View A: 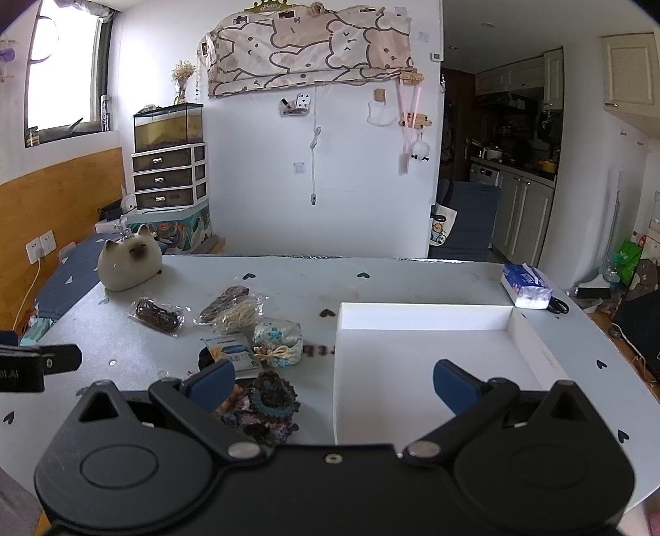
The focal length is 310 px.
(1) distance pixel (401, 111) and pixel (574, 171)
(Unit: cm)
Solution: The 3D distance between pixel (401, 111) and pixel (574, 171) comes to 129.6 cm.
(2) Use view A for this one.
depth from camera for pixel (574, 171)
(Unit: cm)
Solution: The picture puts pixel (574, 171) at a depth of 147.7 cm.
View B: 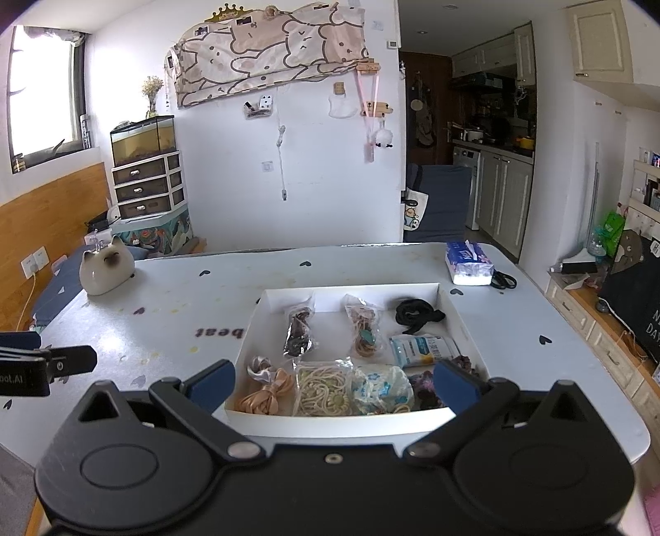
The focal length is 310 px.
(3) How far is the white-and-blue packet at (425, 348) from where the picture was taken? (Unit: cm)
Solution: The white-and-blue packet at (425, 348) is at a depth of 44.4 cm.
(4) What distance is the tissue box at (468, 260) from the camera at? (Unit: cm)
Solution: The depth of the tissue box at (468, 260) is 60.0 cm.
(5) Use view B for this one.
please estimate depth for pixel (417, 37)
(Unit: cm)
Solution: The estimated depth of pixel (417, 37) from the camera is 217.5 cm.
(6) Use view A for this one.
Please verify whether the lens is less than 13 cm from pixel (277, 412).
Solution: nope
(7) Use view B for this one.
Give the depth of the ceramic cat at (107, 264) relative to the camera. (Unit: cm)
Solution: The estimated depth of the ceramic cat at (107, 264) from the camera is 64.8 cm.
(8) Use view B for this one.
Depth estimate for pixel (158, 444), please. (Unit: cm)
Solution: Seen from the camera, pixel (158, 444) lies at a depth of 5.1 cm.
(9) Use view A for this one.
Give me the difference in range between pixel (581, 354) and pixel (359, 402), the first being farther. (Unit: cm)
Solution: Measured from the camera, pixel (581, 354) sits behind pixel (359, 402) by 5.9 cm.
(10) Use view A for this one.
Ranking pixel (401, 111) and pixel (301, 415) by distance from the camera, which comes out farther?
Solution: Given pixel (401, 111) and pixel (301, 415), the farther one from the lens is pixel (401, 111).
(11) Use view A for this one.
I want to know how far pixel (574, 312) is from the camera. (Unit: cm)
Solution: The picture puts pixel (574, 312) at a depth of 55.9 cm.
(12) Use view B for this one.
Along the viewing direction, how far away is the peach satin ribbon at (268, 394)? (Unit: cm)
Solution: The scene depth at the peach satin ribbon at (268, 394) is 36.4 cm.
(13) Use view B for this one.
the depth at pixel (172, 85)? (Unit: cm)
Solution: The depth of pixel (172, 85) is 115.1 cm.
